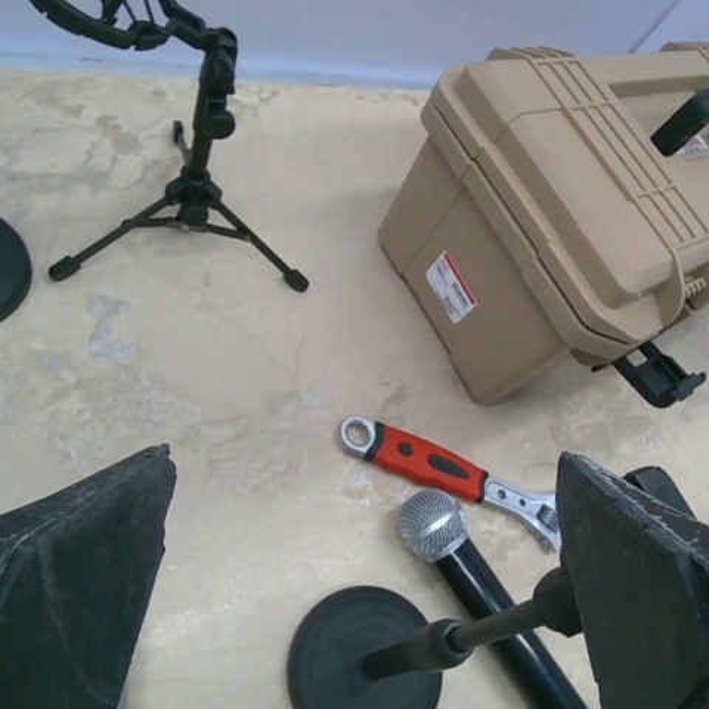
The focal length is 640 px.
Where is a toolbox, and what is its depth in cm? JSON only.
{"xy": [622, 191], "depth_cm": 44.8}
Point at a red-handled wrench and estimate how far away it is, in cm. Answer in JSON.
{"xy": [387, 446], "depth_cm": 51.3}
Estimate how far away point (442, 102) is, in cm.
47.0
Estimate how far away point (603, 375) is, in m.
0.675
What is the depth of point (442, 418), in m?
0.565
